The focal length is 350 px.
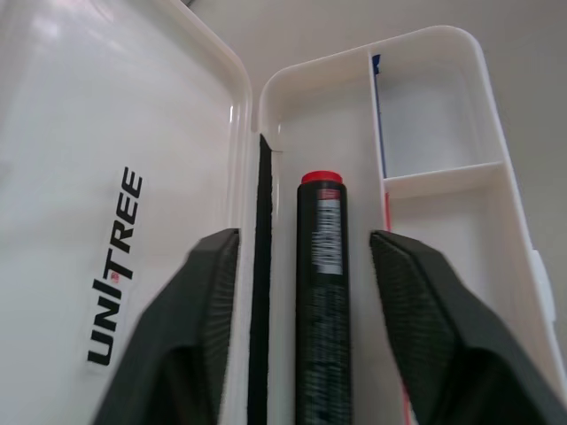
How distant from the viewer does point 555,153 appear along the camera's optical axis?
118mm

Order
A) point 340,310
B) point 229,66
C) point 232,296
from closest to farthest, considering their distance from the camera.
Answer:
point 232,296 < point 340,310 < point 229,66

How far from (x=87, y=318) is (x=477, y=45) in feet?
0.559

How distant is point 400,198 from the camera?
0.136m

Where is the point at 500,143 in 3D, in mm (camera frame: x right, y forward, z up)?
(75, 120, 24)

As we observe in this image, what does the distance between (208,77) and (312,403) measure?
15.0cm

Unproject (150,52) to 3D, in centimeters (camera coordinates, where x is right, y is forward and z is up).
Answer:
(-5.5, 14.1, 6.6)

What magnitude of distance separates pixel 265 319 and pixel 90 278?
0.065 metres

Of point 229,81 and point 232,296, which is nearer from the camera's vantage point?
point 232,296

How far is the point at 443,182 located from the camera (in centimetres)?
12.6

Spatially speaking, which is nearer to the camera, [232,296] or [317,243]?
[232,296]

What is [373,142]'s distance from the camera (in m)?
0.148

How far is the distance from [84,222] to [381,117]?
0.121 metres

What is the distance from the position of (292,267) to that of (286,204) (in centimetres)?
2.8

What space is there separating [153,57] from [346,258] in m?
0.113

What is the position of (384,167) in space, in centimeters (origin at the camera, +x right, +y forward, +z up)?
(3.9, 13.7, 1.8)

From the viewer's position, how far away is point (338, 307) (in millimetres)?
122

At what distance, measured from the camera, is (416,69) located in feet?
0.507

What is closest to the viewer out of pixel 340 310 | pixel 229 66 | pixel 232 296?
pixel 232 296

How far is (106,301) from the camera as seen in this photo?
104 mm

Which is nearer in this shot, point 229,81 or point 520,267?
point 520,267

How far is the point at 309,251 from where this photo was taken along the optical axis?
131 mm

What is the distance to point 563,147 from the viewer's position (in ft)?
0.385
